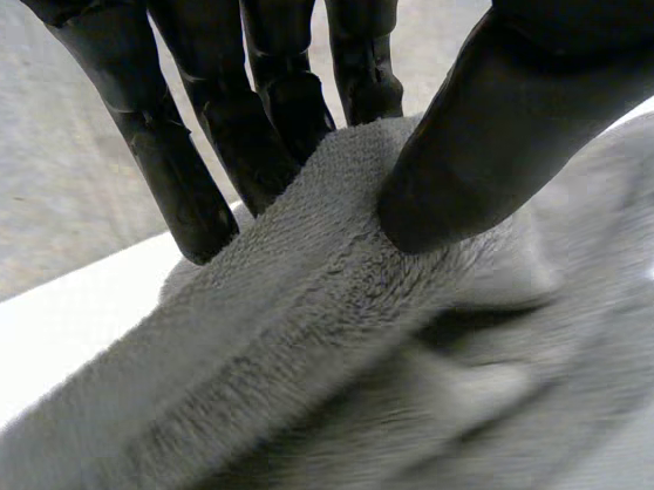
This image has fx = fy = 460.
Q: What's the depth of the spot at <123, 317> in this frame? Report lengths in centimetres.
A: About 36.6 centimetres
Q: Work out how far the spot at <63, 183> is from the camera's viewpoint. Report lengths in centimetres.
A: About 48.4 centimetres
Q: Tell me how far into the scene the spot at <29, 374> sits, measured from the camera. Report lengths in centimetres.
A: About 32.0 centimetres
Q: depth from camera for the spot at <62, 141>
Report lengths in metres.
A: About 0.479 metres
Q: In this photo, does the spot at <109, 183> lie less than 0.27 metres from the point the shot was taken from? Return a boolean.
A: False
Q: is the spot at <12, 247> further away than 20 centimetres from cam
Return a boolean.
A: True
